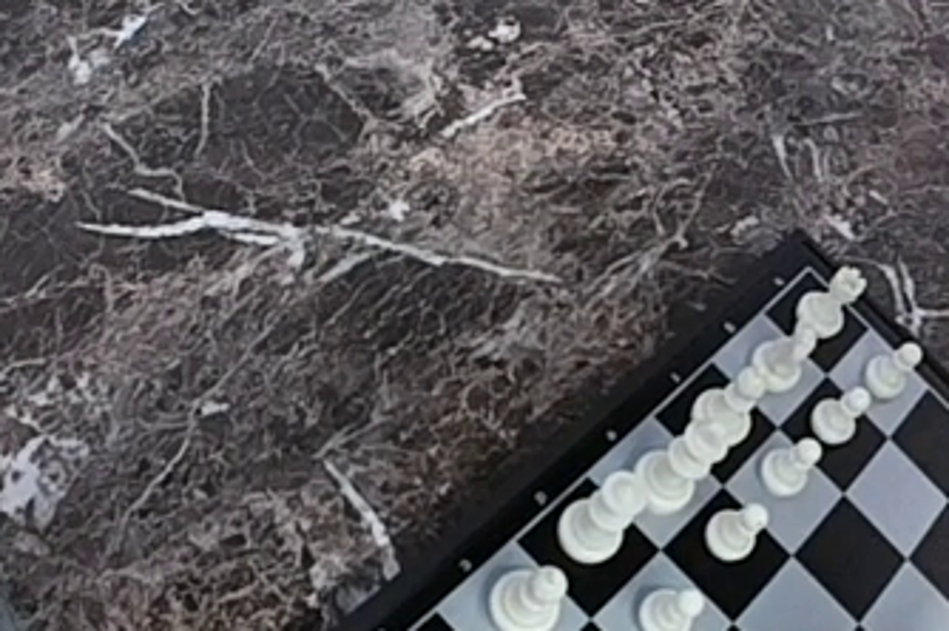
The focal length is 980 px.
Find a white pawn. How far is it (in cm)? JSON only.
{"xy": [527, 595], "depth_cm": 24.8}
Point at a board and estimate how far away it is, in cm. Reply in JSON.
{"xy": [924, 621], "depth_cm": 29.7}
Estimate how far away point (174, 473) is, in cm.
28.2
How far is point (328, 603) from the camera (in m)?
0.276
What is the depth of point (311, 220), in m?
0.336
